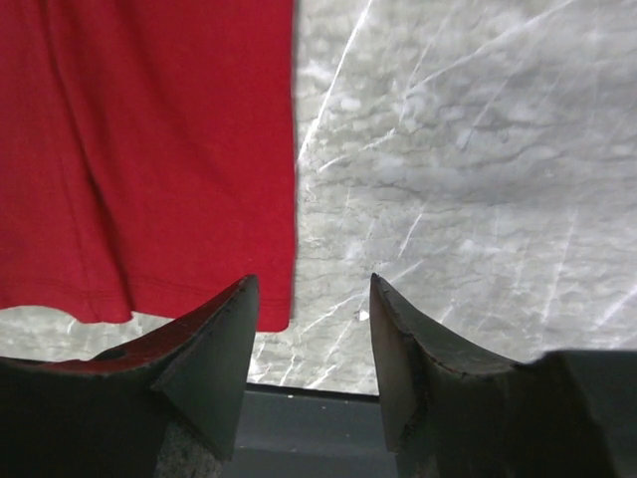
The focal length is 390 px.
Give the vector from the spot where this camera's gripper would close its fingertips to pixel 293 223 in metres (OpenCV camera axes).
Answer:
(-0.014, -0.026, 0.081)

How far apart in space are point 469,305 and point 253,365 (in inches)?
6.22

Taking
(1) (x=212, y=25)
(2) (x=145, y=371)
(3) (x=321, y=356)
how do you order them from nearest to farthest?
(2) (x=145, y=371), (1) (x=212, y=25), (3) (x=321, y=356)

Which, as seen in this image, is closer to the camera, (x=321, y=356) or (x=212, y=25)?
(x=212, y=25)

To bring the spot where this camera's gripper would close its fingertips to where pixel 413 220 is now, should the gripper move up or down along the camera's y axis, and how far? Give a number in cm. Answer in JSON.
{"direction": "up", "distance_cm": 2.8}

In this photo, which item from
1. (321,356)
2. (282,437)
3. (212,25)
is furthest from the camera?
(282,437)

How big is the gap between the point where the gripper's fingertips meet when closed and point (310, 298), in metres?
0.109

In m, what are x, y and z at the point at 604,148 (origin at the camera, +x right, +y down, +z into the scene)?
(0.144, -0.046, 0.201)

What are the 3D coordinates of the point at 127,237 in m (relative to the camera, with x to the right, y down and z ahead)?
(-0.122, 0.000, 0.238)

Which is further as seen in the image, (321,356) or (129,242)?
(321,356)

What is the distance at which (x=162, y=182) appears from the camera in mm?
221

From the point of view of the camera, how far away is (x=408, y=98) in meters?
0.196

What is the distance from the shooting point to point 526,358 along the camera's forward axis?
0.876 feet

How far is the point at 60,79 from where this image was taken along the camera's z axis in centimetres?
19.9

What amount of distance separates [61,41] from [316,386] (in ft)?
0.857

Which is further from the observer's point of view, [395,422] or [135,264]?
[135,264]

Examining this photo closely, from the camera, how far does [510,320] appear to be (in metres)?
0.253

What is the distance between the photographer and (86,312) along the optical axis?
25.5cm

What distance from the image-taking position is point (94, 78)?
0.644ft

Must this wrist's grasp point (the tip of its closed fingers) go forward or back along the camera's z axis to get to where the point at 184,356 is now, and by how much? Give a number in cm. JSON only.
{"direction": "back", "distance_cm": 7.3}

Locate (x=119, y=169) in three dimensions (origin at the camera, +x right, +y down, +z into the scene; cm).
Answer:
(-11.7, -3.8, 21.9)

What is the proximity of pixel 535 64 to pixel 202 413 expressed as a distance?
0.203 meters

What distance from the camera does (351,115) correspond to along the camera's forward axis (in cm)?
20.2

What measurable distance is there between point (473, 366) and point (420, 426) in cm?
1.4

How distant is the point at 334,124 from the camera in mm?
205

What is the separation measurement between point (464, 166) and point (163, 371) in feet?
0.612

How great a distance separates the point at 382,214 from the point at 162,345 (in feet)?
0.534
